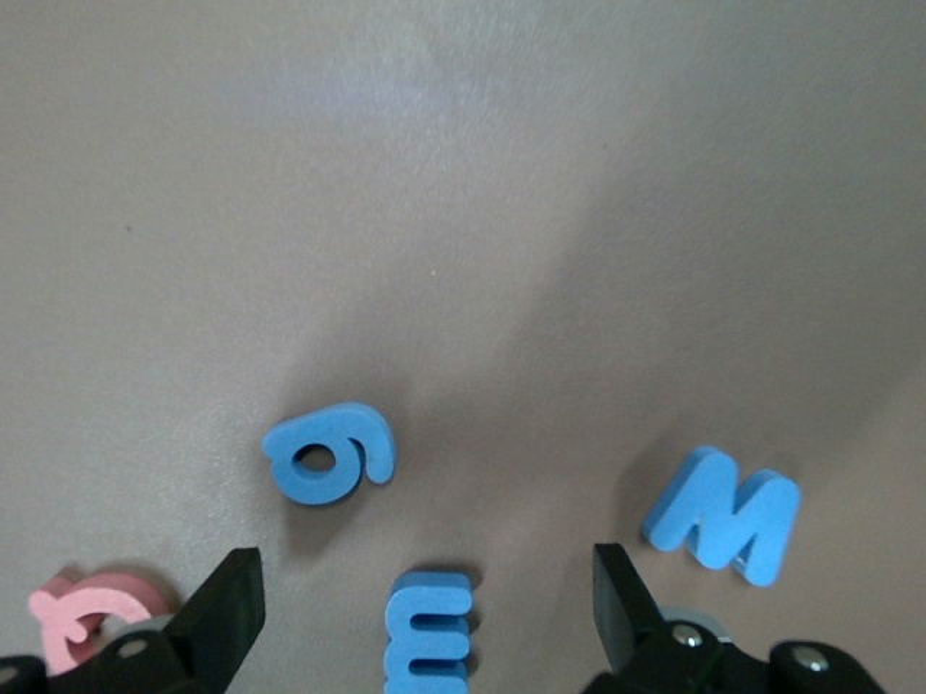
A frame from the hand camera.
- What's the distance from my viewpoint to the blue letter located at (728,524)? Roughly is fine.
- 0.15 m.
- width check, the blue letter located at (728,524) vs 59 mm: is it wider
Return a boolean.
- False
